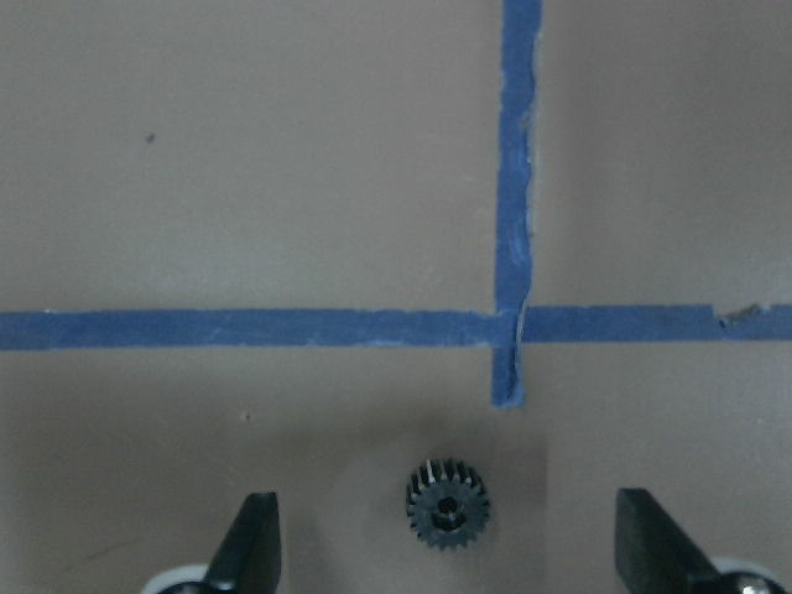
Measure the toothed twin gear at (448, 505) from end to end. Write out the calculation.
Real span ≈ 2.3 cm
Edges: (448, 459), (448, 546)
Apparent span = 546 − 459 = 87 px
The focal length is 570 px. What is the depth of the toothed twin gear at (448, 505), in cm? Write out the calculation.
Distance = focal length × real span / apparent span = 570 × 2.3 / 87 = 15.1 cm
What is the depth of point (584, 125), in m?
0.148
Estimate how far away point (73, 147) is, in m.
0.144
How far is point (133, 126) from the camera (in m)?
0.144
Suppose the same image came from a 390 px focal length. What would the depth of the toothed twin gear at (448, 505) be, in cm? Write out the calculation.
Distance = focal length × real span / apparent span = 390 × 2.3 / 87 = 10.3 cm
